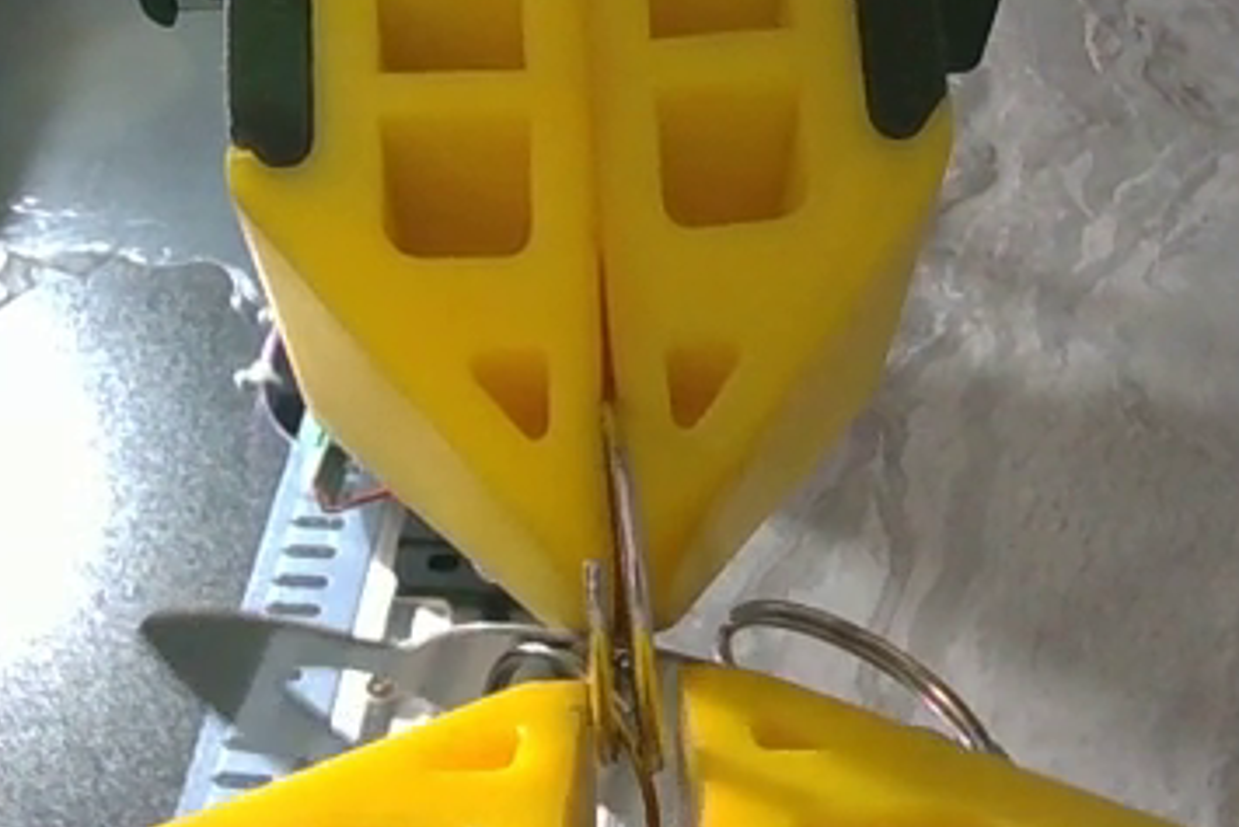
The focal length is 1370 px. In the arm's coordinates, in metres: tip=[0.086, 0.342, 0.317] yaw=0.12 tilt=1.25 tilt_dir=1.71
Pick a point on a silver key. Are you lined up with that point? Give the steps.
Silver key: at (301, 661)
Where the gripper would land if lowered vertically: (641, 740)
Gap right in the image ~ -0.119 m
Gap up in the image ~ 0.168 m
Image right, in the arm's axes = (cos(yaw), sin(yaw)) = (cos(0.12), sin(0.12)) = (0.993, 0.120)
Image up, in the arm's axes = (-sin(yaw), cos(yaw)) = (-0.120, 0.993)
Move = gap right * image right + gap up * image up = -0.119 * (0.993, 0.120) + 0.168 * (-0.120, 0.993) = (-0.138, 0.153) m
New position = tip + move = (0.086, 0.342) + (-0.138, 0.153) = (-0.052, 0.495) m
Distance to move = sqrt((-0.138)**2 + 0.153**2) = 0.206 m
Lined up (within 0.02 m)? 0.206 >= 0.02, so no
